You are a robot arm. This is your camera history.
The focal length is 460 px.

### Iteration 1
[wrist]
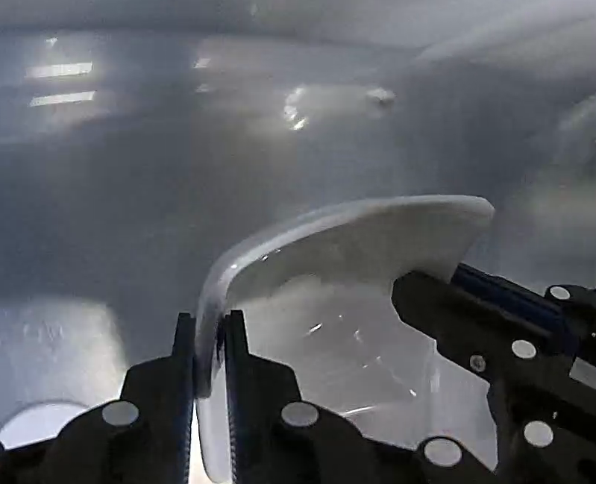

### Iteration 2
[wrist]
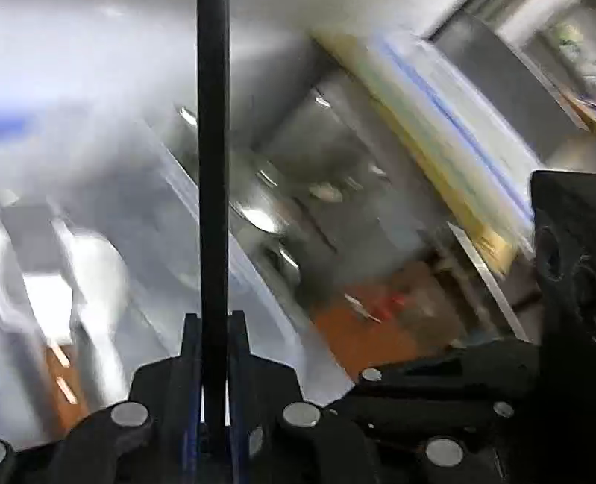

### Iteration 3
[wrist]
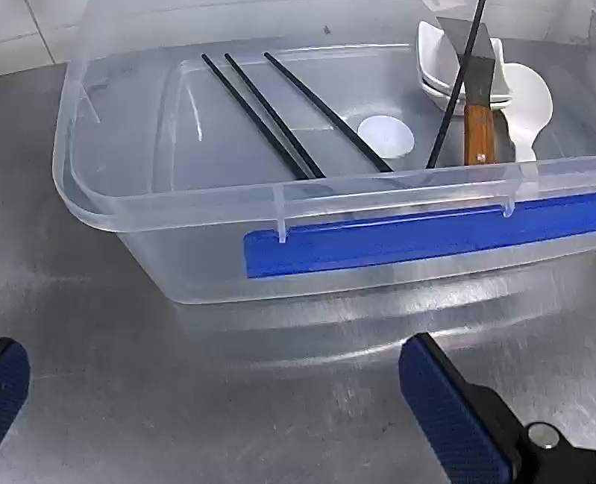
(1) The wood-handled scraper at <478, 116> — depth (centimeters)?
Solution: Close to 32.8 centimeters.
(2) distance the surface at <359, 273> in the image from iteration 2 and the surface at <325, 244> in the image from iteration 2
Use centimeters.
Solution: My estimate is 6.6 centimeters.
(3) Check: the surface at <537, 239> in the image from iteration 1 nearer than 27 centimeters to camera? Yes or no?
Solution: no
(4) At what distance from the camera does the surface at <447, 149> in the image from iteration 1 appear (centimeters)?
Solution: 27.7 centimeters from the camera.
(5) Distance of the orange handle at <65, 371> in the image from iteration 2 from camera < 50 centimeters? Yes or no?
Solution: yes
